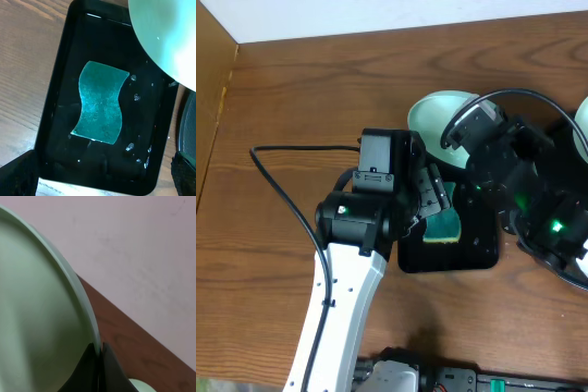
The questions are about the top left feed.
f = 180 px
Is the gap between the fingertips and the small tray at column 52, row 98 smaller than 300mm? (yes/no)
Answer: Yes.
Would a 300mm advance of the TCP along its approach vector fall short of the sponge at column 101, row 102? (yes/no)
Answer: No.
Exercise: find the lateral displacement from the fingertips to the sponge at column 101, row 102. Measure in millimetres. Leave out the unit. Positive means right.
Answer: -6
